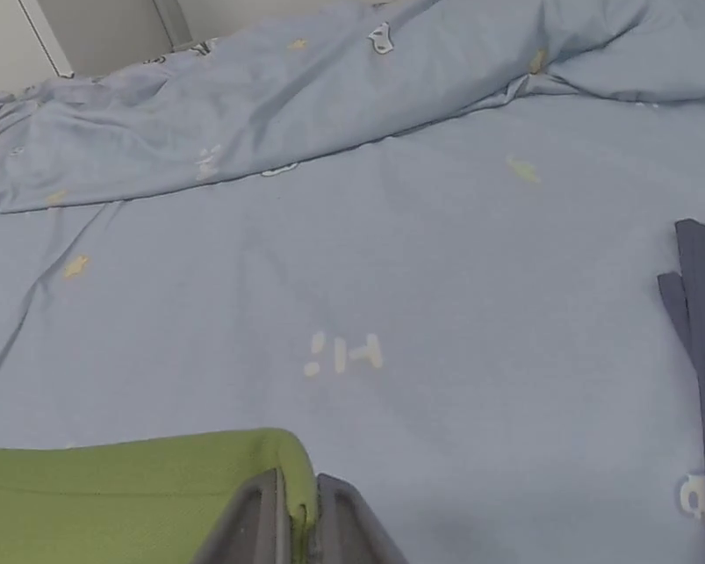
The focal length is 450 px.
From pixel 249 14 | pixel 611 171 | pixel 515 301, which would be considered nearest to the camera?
pixel 515 301

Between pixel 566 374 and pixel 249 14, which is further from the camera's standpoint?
pixel 249 14

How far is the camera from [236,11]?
1286 millimetres

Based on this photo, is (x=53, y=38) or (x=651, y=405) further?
(x=53, y=38)

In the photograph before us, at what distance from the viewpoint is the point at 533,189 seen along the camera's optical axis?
360 mm

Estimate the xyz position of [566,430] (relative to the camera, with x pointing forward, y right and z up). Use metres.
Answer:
(0.228, 0.114, -0.078)

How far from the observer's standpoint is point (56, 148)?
55.0cm

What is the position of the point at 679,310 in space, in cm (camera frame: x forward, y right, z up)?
(25.3, 20.1, -2.0)

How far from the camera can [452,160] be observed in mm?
409

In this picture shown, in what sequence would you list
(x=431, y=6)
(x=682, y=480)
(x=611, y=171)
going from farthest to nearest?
(x=431, y=6)
(x=611, y=171)
(x=682, y=480)

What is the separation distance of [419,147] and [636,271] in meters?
0.230

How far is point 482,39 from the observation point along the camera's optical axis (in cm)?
44.6

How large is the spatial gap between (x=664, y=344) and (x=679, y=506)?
95mm

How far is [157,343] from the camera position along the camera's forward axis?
31.9cm

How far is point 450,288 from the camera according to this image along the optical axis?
0.307m

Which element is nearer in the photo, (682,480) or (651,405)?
(682,480)

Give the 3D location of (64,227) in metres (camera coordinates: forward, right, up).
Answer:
(0.469, -0.338, 0.062)

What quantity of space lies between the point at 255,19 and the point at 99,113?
971 mm

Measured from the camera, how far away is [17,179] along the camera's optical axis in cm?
54.9

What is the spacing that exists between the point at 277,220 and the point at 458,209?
155 mm

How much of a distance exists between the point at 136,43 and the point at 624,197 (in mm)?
1386

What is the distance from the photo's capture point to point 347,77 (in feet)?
1.500

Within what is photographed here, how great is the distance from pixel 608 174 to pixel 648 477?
0.819 ft
